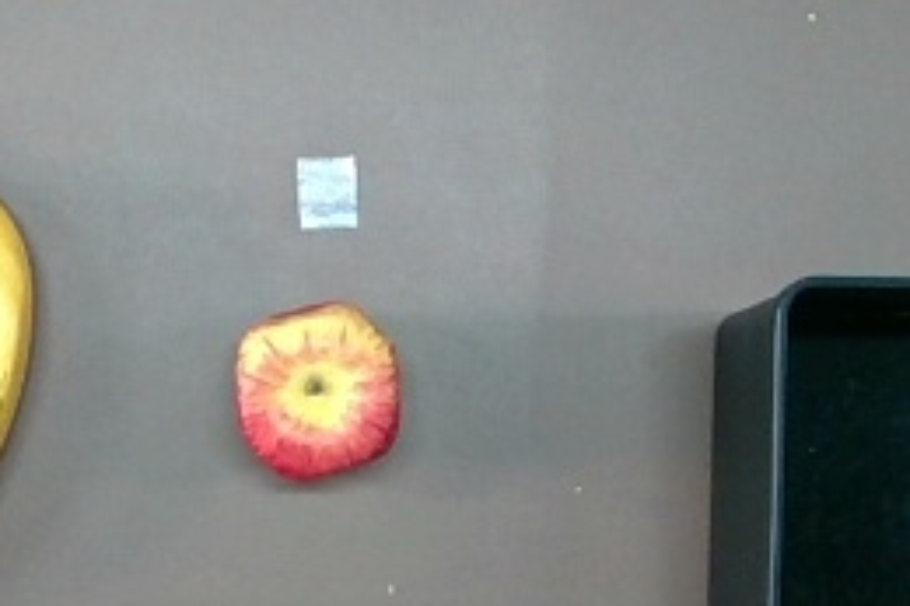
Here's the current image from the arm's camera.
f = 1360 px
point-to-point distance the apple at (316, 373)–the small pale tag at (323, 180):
4 inches
